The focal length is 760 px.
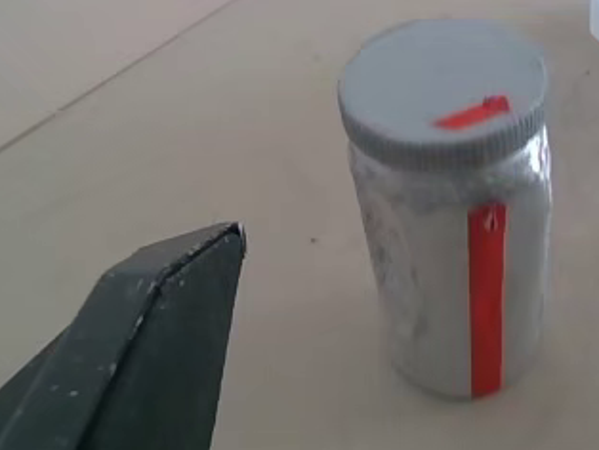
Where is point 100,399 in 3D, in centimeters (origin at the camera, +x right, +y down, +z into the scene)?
(-1.6, 1.4, 6.6)

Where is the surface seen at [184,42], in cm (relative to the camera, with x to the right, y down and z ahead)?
(-5.2, -8.4, 35.6)

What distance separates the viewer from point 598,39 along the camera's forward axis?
1.000 ft

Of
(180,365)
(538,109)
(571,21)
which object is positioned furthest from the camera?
(571,21)

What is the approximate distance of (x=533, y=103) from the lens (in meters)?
0.153

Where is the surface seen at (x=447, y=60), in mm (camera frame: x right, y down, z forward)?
(33, -37, 167)

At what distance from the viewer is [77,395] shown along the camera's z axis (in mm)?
66

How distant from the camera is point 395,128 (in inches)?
6.18

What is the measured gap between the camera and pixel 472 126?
153 millimetres

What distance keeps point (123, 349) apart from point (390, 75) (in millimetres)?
113

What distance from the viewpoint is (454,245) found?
171 mm

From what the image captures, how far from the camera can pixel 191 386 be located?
85 mm

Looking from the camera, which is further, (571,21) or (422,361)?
(571,21)

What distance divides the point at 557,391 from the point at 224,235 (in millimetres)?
136

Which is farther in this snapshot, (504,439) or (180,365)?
(504,439)

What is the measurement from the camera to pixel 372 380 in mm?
213

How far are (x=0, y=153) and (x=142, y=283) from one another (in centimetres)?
26.9

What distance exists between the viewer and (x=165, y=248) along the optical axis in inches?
3.56

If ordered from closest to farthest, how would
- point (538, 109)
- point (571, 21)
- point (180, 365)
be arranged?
point (180, 365) → point (538, 109) → point (571, 21)

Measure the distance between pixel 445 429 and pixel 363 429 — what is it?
0.072ft

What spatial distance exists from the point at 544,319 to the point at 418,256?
61 millimetres
